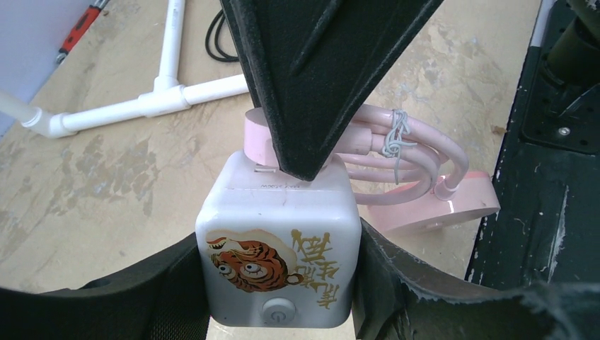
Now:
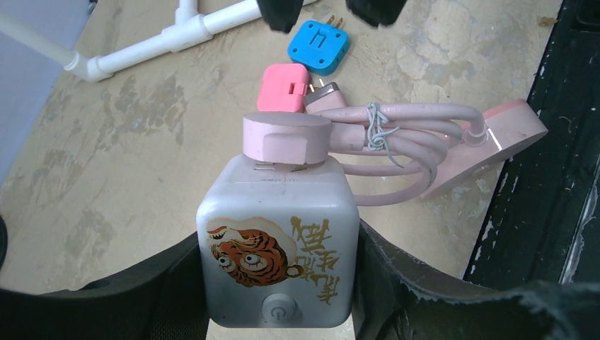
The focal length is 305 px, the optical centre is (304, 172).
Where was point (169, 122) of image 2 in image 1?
[137, 190]
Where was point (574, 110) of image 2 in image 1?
[526, 213]
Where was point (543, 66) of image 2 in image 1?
[498, 170]
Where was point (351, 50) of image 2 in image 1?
hidden
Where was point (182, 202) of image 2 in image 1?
hidden
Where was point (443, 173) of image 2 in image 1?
hidden
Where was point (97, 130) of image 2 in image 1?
[52, 191]
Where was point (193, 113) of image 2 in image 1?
[164, 183]
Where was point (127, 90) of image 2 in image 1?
[92, 150]
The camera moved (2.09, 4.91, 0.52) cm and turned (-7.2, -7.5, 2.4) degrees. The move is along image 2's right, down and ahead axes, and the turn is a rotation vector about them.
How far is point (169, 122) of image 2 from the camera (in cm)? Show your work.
Same point in image 1: (137, 190)
Lens distortion: small
With the camera's turn undone = (137, 190) rotated by (7.2, 7.5, -2.4) degrees = (186, 157)
Shift in y = 157 − 122 = 35 px
Pixels from centre = 157 − 172 = -15 px
Depth = (focal length × move down − pixels from centre × move ahead) / shift = (305 × 4.91 − (-15) × 0.52) / 35 = (1497.55 − (-7.8)) / 35 = 1505.35 / 35 = 43.0 cm
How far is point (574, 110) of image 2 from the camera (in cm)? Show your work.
Same point in image 1: (526, 213)
Lens distortion: small
With the camera's turn undone = (526, 213) rotated by (7.2, 7.5, -2.4) degrees = (593, 166)
Shift in y = 166 − 110 = 56 px
Pixels from centre = 166 − 172 = -6 px
Depth = (focal length × move down − pixels from centre × move ahead) / shift = (305 × 4.91 − (-6) × 0.52) / 56 = (1497.55 − (-3.12)) / 56 = 1500.67 / 56 = 26.8 cm
